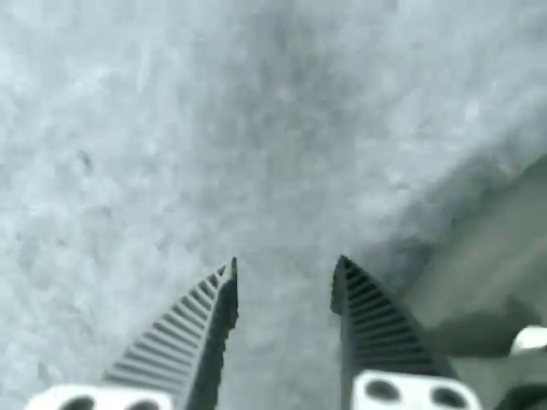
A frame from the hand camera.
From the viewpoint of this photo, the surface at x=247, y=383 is 19.8 cm away.
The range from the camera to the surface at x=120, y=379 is 7.8 cm.
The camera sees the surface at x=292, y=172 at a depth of 19.1 cm.
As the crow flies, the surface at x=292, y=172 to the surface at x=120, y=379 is 13.0 cm.
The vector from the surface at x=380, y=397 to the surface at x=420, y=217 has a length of 13.5 cm.
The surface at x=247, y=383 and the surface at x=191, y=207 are 9.5 cm apart.
